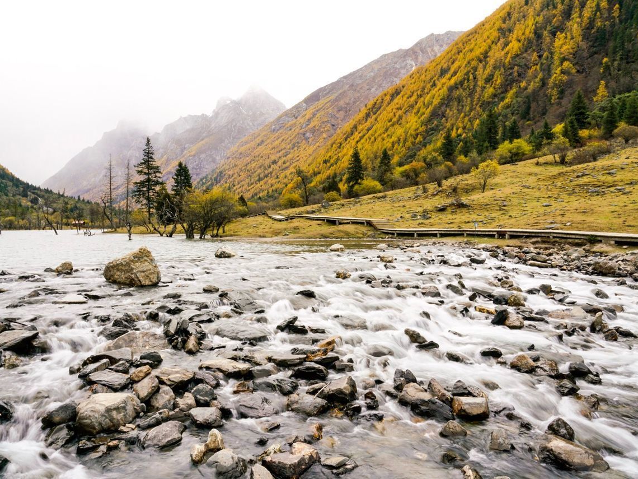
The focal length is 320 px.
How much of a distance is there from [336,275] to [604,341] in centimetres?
1055

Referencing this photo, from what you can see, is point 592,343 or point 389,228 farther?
point 389,228

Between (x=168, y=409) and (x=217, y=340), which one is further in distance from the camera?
(x=217, y=340)

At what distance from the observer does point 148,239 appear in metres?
54.0

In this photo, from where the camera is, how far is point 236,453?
4394 millimetres

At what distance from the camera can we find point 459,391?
19.8ft

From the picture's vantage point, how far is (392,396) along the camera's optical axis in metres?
6.03

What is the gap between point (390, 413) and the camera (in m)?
5.55

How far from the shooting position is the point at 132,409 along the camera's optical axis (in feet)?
16.4

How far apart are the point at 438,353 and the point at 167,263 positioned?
19.5 m

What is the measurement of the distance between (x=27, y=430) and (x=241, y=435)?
3291mm

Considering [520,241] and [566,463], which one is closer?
[566,463]

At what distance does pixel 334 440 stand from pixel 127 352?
5.04m

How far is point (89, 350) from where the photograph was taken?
24.2 feet

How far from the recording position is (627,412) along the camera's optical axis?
5675 mm

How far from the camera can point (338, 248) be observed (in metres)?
29.7

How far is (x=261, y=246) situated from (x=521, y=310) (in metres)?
29.9

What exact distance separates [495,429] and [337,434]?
2.46m

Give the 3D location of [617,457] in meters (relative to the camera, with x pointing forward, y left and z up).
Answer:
(4.66, -4.31, -3.15)

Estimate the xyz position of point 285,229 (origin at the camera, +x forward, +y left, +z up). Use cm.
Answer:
(5374, 571, 159)

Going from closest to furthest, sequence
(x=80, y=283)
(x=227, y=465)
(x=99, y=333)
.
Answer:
(x=227, y=465), (x=99, y=333), (x=80, y=283)

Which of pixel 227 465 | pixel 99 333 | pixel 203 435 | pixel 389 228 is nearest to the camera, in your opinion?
pixel 227 465

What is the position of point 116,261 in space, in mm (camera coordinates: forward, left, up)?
(14839, 9620, -1045)
